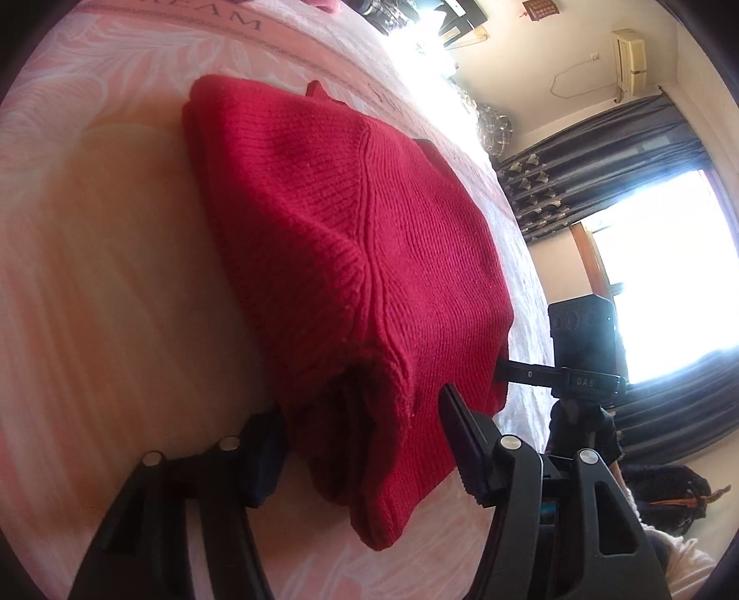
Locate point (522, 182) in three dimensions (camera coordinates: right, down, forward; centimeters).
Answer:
(146.1, -125.4, 219.7)

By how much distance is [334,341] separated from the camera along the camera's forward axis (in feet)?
0.276

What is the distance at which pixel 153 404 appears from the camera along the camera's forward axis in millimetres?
66

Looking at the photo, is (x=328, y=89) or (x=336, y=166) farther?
(x=328, y=89)

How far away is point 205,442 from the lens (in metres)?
0.075

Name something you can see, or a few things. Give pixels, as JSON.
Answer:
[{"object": "bright window", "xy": [669, 268]}, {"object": "red knitted sweater", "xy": [350, 239]}, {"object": "pink bedspread", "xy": [115, 276]}]

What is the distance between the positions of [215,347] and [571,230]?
2775 mm

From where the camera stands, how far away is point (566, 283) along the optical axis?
6.831 feet

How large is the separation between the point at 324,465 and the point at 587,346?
0.694ft

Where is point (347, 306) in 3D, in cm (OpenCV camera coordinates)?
(-0.7, -0.2, 8.5)

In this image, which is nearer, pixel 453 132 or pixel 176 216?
pixel 176 216

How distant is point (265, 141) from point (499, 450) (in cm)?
14.4

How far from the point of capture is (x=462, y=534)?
0.527ft

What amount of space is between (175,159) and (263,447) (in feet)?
0.398

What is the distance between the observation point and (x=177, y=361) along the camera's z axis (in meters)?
0.077

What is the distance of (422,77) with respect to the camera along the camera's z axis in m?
0.693

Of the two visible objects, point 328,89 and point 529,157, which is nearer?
point 328,89

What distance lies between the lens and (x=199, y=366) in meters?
0.082
